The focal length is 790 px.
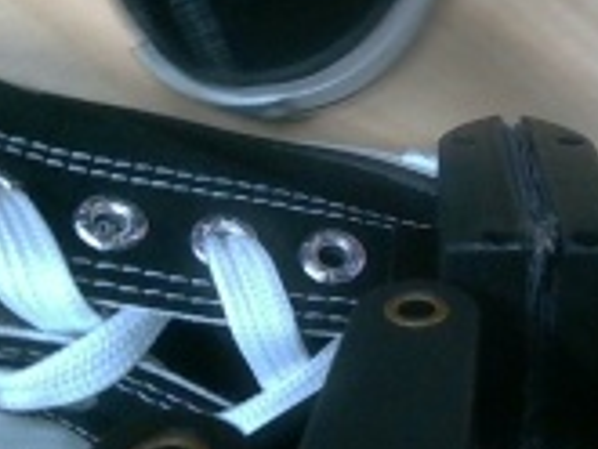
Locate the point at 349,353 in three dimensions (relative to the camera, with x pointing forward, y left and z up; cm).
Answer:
(7.0, -0.5, -1.1)

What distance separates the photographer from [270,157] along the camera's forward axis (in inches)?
4.73

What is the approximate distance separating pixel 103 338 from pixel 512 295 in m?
0.059

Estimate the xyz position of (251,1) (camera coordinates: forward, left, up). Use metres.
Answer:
(0.123, 0.007, 0.035)

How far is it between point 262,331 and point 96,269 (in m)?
0.023

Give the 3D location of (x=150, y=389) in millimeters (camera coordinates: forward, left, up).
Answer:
(120, 20, -23)

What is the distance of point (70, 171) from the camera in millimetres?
109

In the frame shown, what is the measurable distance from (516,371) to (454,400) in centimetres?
2.2

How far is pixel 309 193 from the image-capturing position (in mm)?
112

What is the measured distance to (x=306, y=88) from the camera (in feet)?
0.501

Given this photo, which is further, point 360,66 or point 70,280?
point 360,66

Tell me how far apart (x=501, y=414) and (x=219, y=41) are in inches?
3.08

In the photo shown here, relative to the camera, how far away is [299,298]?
0.109 meters

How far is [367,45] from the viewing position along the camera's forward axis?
150 millimetres

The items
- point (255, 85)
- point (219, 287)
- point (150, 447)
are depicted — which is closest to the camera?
point (150, 447)

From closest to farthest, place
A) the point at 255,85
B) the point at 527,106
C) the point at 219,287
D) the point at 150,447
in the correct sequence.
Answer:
the point at 150,447, the point at 219,287, the point at 255,85, the point at 527,106

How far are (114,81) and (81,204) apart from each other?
3.32 inches

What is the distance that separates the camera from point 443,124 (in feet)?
0.572

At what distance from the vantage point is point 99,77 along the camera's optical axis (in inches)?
7.34

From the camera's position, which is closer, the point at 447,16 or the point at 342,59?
the point at 342,59

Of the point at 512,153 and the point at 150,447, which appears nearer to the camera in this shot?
the point at 150,447

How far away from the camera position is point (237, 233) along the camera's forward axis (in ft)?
0.356
